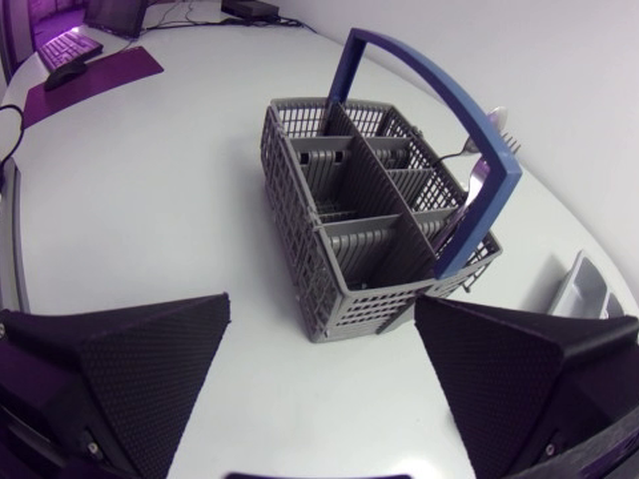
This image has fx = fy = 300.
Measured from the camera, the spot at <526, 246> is 16 inches away.
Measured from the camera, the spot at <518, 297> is 14 inches away.
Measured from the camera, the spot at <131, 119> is 16 inches away.
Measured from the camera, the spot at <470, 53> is 21 inches away.
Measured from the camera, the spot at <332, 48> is 30 inches away.
